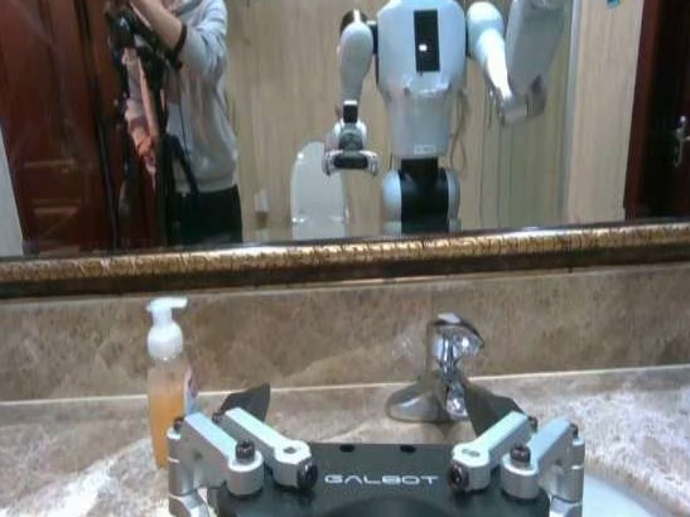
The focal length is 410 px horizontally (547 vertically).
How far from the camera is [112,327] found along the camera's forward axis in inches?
19.84

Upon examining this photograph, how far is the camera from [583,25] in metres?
1.565

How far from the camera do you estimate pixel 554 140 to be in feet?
5.866

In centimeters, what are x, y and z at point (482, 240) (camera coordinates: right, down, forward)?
(16.0, -1.6, 47.8)

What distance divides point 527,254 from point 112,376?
0.525 meters

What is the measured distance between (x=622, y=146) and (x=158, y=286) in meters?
1.505

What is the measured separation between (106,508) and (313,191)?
1.066 metres

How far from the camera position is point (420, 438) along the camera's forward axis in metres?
0.449

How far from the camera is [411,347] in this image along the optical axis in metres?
0.512

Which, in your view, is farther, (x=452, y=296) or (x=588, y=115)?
(x=588, y=115)

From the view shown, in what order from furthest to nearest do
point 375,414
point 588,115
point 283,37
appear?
point 283,37 → point 588,115 → point 375,414

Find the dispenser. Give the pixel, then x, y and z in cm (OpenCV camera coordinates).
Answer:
[168, 377], at (-18.1, 9.1, 41.8)

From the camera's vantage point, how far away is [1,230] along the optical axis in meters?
0.926

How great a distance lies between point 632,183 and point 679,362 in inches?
39.43

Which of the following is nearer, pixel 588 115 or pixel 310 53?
pixel 588 115

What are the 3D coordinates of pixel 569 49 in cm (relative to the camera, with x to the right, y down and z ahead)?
(91.2, -63.7, 165.7)

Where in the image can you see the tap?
(443, 372)

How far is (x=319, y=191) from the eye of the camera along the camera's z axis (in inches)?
53.79

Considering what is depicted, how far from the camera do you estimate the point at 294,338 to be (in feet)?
1.669
